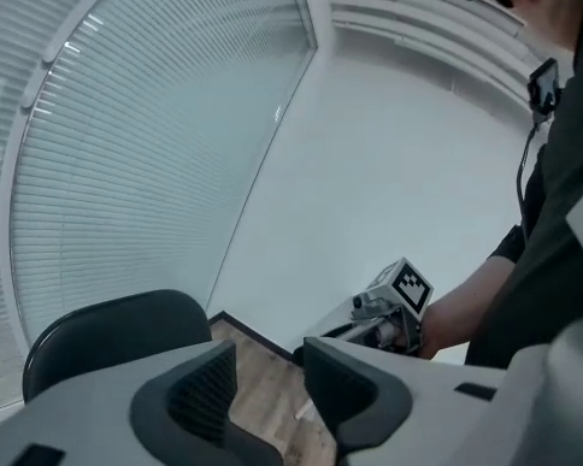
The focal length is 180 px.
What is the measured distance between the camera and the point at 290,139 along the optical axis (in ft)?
4.104

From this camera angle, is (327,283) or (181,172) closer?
(181,172)

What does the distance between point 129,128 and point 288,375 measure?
1.768 meters

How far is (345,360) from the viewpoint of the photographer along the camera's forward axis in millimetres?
77

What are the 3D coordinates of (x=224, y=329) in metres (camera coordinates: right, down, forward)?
(-0.570, 0.836, 1.373)

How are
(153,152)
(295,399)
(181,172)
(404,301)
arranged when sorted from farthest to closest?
(295,399) → (181,172) → (153,152) → (404,301)

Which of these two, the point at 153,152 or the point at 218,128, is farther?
the point at 218,128

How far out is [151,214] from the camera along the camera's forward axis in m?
0.606

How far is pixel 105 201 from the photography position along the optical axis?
0.411 metres

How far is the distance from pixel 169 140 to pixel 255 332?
149.3 cm

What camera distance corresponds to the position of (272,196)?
129.6 cm

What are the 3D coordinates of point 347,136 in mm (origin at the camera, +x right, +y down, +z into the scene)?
(396, -672, 1200)

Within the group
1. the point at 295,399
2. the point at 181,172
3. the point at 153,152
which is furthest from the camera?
the point at 295,399

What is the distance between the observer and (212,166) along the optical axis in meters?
0.845

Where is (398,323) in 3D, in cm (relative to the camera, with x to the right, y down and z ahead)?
(13.1, 10.5, 19.0)

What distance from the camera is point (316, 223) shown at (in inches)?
50.03

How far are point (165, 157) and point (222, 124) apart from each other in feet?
1.134

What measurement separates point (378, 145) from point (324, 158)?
39.2 cm

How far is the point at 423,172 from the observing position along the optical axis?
3.735ft

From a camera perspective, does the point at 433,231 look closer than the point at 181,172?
No

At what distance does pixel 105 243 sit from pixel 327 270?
1.260 meters

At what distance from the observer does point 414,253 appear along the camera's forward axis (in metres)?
1.186

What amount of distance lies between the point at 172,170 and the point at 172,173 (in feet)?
0.049
